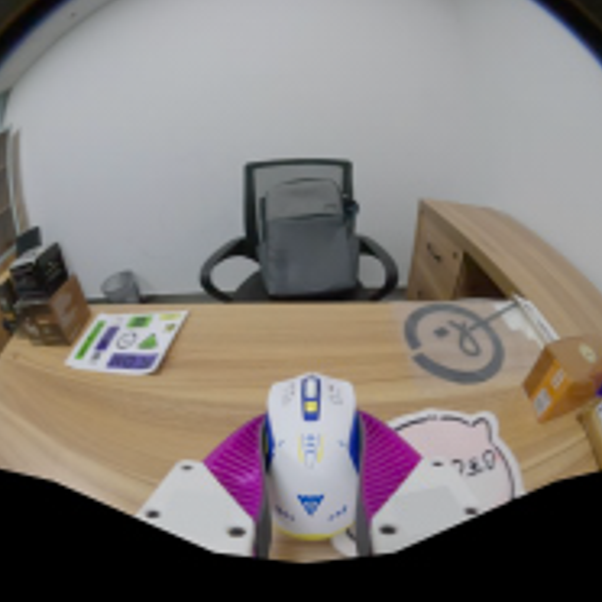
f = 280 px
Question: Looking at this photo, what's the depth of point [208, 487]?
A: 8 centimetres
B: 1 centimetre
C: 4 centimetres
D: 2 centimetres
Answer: A

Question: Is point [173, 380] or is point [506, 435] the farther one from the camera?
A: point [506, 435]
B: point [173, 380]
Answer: B

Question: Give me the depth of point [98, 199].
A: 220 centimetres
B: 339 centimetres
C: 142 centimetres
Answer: C

